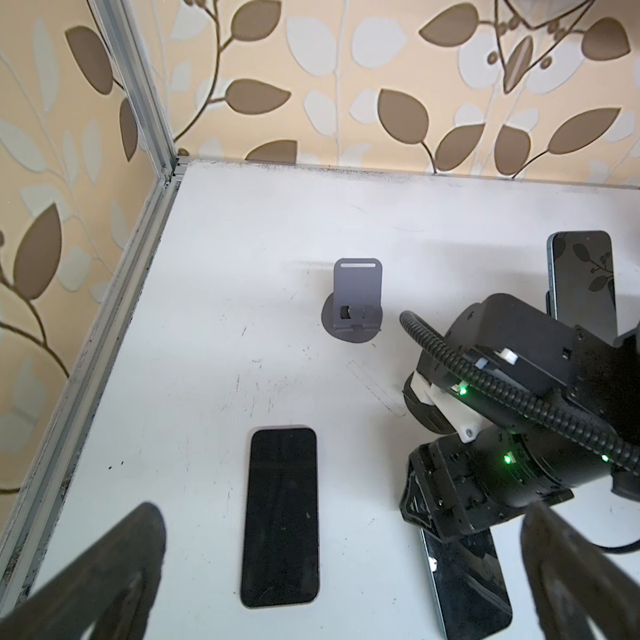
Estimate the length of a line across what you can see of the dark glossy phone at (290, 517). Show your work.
Actual size ~ 6.9 cm
Edge pixels: (246, 517), (317, 517)
Size in pixels = 317 - 246 = 71 px
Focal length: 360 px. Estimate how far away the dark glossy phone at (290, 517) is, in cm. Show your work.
Depth = focal length * actual size / size in pixels = 360 * 6.9 / 71 = 35.0 cm
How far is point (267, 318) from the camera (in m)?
0.48
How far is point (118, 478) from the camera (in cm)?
36.2
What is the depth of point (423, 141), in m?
0.67
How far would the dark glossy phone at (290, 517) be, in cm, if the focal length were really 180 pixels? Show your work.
Depth = focal length * actual size / size in pixels = 180 * 6.9 / 71 = 17.5 cm
